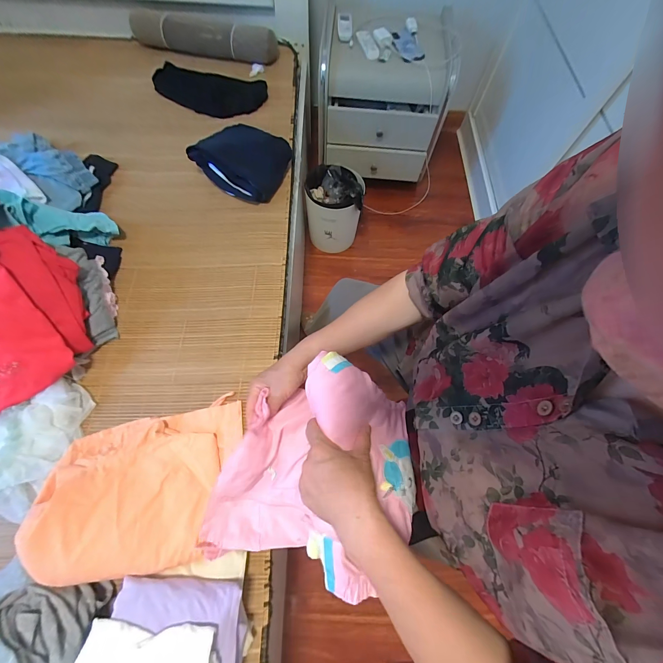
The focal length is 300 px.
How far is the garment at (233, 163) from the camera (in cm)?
82.3
